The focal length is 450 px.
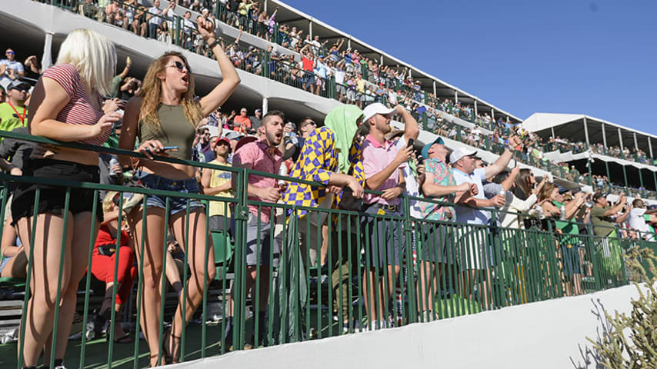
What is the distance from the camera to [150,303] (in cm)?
271

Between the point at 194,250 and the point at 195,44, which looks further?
the point at 195,44

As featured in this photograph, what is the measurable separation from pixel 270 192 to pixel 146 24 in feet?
40.0

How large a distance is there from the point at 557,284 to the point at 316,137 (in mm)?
4390

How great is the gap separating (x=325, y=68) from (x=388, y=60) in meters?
15.3

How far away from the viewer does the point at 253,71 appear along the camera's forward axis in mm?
16250

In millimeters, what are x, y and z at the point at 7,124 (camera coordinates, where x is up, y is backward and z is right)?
(690, -5109, -3669)

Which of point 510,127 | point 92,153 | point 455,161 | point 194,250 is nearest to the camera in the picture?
point 92,153

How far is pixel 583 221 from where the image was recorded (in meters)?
8.52

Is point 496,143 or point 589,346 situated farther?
point 496,143

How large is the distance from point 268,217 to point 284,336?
102cm

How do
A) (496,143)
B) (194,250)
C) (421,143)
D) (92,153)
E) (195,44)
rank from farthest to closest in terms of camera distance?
1. (496,143)
2. (421,143)
3. (195,44)
4. (194,250)
5. (92,153)

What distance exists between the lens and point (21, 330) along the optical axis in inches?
84.7

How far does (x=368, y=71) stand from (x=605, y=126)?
28.6 m

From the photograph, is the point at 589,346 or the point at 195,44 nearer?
the point at 589,346

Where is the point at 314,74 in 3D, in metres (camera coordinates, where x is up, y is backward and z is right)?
(4.40, -17.94, -0.57)

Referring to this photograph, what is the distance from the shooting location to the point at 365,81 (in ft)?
70.0

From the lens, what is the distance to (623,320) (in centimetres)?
604

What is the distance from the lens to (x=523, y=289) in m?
5.35

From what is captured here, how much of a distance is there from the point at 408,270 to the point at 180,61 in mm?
2480

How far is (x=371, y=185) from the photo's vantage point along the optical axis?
4012 millimetres

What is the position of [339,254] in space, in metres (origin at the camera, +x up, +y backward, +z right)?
(-0.53, -3.41, 0.09)

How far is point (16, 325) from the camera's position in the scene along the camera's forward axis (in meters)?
3.86
